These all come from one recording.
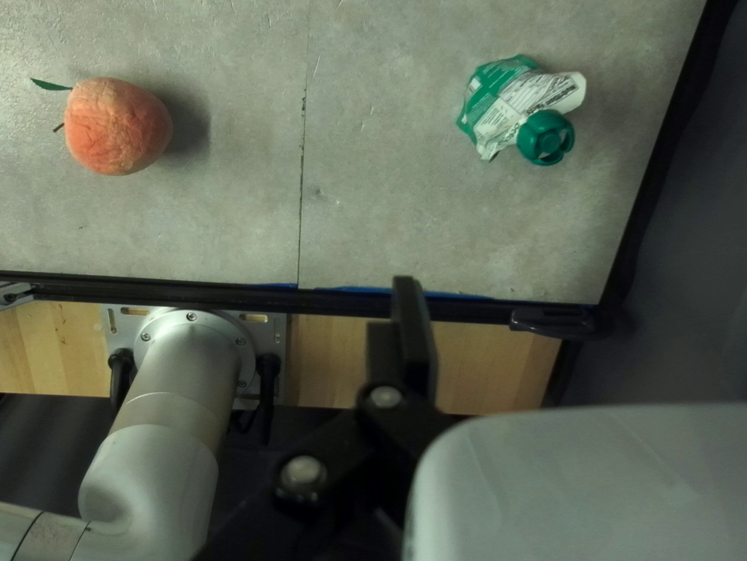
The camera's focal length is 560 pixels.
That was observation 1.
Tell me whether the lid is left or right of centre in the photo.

right

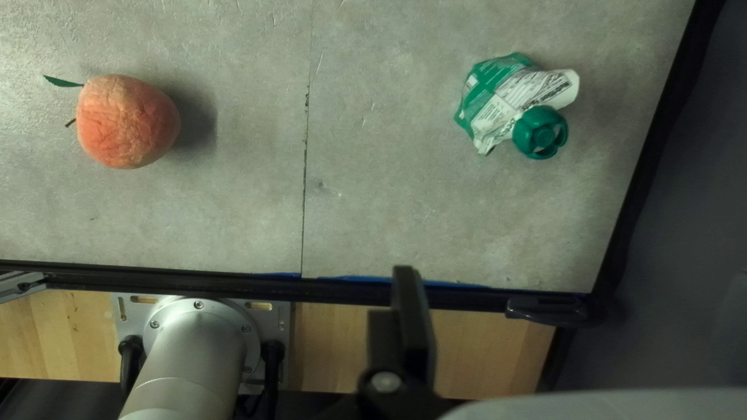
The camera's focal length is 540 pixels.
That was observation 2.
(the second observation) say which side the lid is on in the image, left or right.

right

